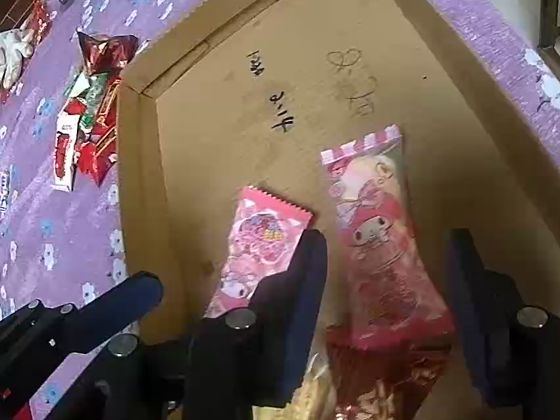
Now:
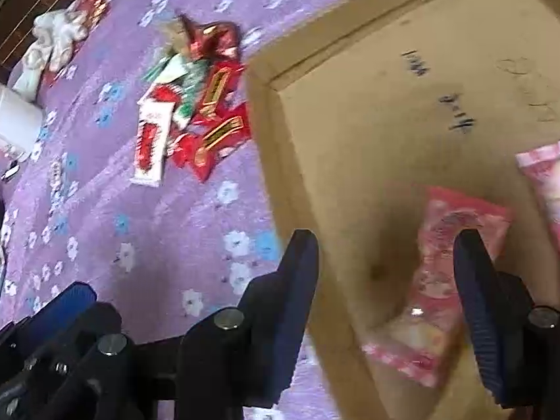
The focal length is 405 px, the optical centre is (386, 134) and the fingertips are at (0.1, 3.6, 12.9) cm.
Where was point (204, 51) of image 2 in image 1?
[97, 65]
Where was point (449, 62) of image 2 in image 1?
[285, 59]
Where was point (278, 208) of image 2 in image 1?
[125, 209]
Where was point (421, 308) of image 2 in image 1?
[219, 306]
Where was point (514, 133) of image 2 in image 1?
[327, 130]
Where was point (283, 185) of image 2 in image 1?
[140, 188]
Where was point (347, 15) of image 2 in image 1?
[199, 22]
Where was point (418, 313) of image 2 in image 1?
[217, 311]
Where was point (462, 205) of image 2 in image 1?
[268, 206]
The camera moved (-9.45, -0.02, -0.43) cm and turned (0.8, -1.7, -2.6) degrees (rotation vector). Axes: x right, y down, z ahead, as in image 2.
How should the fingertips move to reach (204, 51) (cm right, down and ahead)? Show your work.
Same point in image 1: (97, 65)
Lens distortion: too large to triangulate
Depth ≈ 30.3 cm
Right of the camera ≈ -14.9 cm
Down from the camera ≈ -6.8 cm
Offset = (right, down, depth) − fingertips = (-14.9, -6.8, 30.3) − (0.1, 3.6, 12.9) = (-15.0, -10.4, 17.4) cm
Between the fingers? no
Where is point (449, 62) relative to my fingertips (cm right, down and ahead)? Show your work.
Same point in image 1: (285, 59)
Lens distortion: small
Without the rotation = (285, 59) rotated by (-0.8, 1.7, 2.6) degrees = (301, 61)
Disparity in x = 301 − 449 = -148 px
Pixels from centre = 301 − 386 = -85 px
Depth = (focal length × move right − pixels from centre × move ahead) ÷ disparity = (405 × (-9.45) − (-85) × (-0.43)) ÷ (-148) = (-3827.25 − 36.55) ÷ (-148) = -3863.8 ÷ (-148) = 26.1 cm
Right of the camera ≈ 4.2 cm
Down from the camera ≈ -4.7 cm
Offset = (right, down, depth) − fingertips = (4.2, -4.7, 26.1) − (0.1, 3.6, 12.9) = (4.1, -8.3, 13.2) cm
Between the fingers? no
